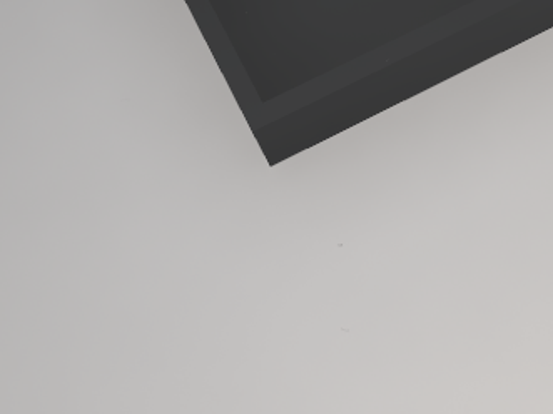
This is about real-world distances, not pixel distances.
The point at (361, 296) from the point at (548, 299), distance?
5.7 centimeters.
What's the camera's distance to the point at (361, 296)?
14.9 centimeters.
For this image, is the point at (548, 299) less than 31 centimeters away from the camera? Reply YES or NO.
YES.
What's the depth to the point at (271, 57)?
16.7 centimeters.
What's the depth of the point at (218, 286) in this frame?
15.6 centimeters.
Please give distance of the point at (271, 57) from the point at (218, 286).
7.7 centimeters.
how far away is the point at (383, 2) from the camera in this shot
16.6 centimeters.
